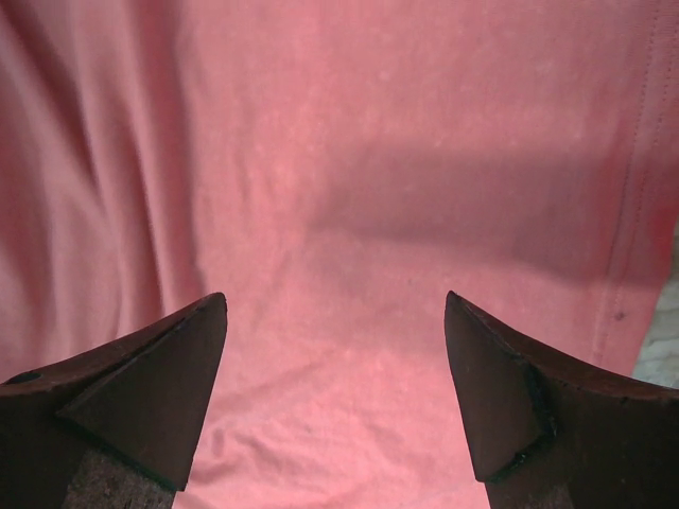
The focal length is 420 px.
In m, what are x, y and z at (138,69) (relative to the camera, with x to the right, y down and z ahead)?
(-0.088, -0.077, 0.173)

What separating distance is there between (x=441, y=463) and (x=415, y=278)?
0.117m

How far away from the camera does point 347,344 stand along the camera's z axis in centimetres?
20.9

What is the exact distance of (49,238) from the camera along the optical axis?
0.223 m

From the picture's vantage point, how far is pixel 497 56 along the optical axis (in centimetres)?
14.4

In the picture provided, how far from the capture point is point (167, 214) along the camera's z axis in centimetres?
20.0

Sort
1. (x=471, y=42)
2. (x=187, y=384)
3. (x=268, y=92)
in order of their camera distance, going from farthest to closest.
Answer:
(x=268, y=92)
(x=471, y=42)
(x=187, y=384)

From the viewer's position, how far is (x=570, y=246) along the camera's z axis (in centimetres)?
16.6

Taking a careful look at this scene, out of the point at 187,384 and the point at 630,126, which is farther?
the point at 630,126

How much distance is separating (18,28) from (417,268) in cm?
20.0

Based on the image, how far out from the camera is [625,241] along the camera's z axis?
16.1cm

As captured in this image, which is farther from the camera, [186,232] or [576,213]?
[186,232]

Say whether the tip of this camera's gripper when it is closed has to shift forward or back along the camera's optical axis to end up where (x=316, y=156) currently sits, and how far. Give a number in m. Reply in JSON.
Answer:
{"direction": "forward", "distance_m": 0.023}

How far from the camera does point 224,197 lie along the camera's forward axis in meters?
0.190

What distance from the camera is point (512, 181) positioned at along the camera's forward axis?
16.0 cm

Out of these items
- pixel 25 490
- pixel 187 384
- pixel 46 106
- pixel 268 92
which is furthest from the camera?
pixel 46 106

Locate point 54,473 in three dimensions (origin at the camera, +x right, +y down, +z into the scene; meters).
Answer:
(-0.046, 0.035, 0.065)

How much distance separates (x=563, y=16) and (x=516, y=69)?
2.0cm

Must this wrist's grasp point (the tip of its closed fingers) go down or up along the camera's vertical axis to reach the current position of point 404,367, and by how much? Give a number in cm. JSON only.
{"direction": "down", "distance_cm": 3.9}

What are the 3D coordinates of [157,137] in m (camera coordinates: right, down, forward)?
(-0.085, -0.051, 0.184)

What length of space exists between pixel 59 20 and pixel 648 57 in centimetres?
22.4

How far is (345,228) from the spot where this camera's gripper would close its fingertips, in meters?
0.045

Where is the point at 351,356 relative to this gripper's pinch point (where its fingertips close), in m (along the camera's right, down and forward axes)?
(0.007, 0.035, 0.063)

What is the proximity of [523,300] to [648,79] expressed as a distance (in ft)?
0.304

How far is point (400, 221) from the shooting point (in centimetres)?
17.7

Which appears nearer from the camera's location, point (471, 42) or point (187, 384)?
point (187, 384)
